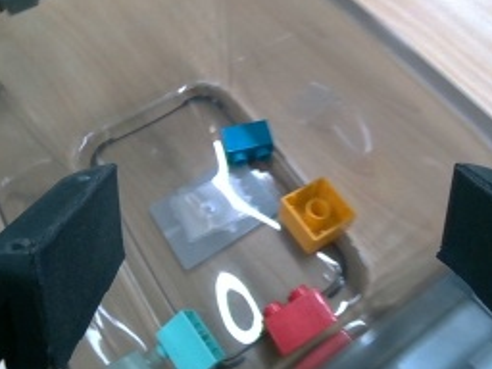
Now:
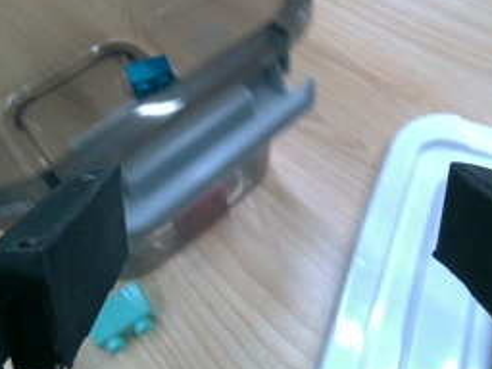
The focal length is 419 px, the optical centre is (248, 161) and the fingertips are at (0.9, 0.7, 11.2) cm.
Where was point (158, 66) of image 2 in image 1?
[257, 133]
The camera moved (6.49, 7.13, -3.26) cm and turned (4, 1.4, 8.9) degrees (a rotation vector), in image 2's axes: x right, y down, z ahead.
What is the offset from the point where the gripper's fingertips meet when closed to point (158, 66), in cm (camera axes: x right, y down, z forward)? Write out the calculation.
Match in image 1: (257, 133)
Lens distortion: small
Without the rotation = (257, 133) rotated by (-4, -1.4, -8.9) degrees = (245, 162)
Shift in y = 162 − 66 = 96 px
Pixels from centre = 162 − 161 = 1 px
Depth = (focal length × move down − pixels from centre × move ahead) ÷ shift = (419 × 7.13 − 1 × (-3.26)) ÷ 96 = (2987.47 − (-3.26)) ÷ 96 = 2990.73 ÷ 96 = 31.2 cm
Right of the camera = (x − centre x) × depth ÷ focal length = (158 − 248) × 31.2 ÷ 419 = -6.7 cm
Down from the camera = (y − centre y) × depth ÷ focal length = (66 − 161) × 31.2 ÷ 419 = -7.1 cm
Offset = (right, down, depth) − fingertips = (-6.7, -7.1, 31.2) − (0.9, 0.7, 11.2) = (-7.6, -7.8, 20.0) cm
If I closed now, would that point be between the fingertips? no
